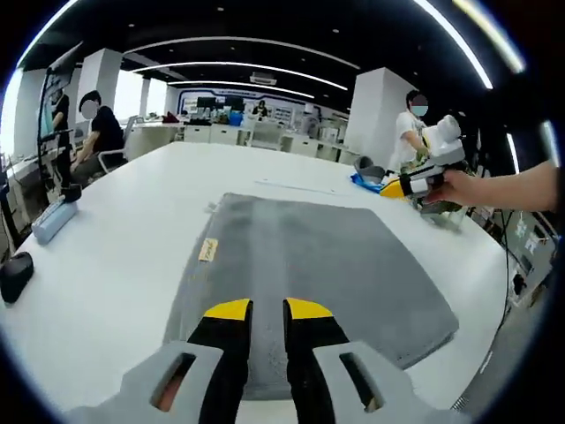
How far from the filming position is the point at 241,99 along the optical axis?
17.128 ft

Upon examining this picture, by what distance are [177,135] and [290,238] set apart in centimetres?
323.4

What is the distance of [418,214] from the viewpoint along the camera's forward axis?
1.845ft

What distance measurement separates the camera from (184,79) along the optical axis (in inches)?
183.18

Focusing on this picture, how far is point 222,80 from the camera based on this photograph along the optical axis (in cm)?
501.5

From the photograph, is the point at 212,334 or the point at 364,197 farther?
the point at 364,197

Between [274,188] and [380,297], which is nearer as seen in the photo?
[380,297]

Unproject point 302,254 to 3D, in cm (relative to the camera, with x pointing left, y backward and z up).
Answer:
(-3.7, -25.6, -5.6)

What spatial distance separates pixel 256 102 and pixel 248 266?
6553 millimetres

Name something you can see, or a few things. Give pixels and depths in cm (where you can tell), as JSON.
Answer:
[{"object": "small tan label", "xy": [208, 249], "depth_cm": 22.9}, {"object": "pale blue case", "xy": [55, 219]}, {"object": "dark mouse", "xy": [16, 272]}, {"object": "large white counter", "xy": [132, 230], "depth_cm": 22.1}, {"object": "grey towel", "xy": [309, 265], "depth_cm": 23.8}]

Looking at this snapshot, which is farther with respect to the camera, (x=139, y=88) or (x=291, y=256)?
(x=139, y=88)

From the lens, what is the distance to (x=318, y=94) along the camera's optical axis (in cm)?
530.5

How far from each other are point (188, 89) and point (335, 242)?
728.9 cm

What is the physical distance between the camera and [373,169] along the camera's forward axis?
636 millimetres

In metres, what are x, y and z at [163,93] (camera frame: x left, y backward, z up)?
(3.771, -4.476, 4.102)

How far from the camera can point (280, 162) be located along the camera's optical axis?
0.769 metres

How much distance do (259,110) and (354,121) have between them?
11.409 feet

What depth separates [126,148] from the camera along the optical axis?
1.322 m
